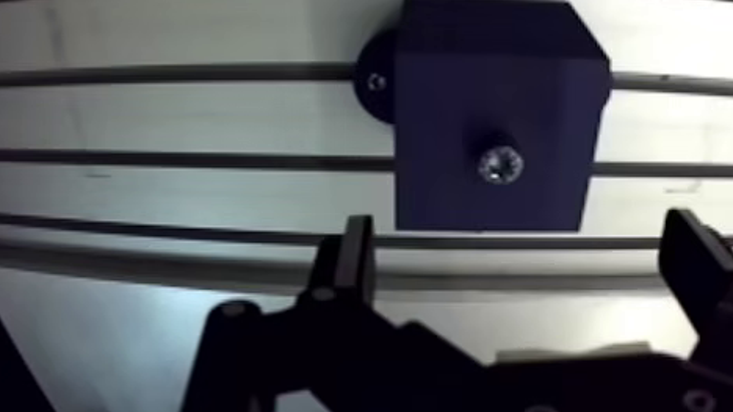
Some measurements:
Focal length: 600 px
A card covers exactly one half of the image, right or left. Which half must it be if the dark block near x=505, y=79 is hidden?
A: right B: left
A
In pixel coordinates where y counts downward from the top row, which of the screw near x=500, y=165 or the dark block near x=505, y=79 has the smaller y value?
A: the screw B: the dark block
B
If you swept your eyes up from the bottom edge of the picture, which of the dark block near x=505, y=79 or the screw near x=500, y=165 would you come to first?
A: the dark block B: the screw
B
